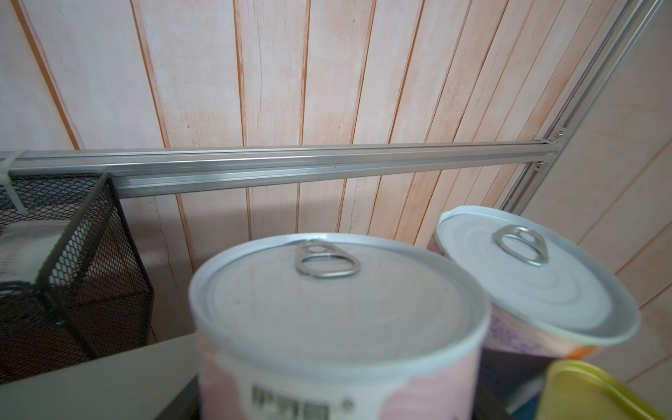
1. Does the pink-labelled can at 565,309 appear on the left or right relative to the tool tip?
right
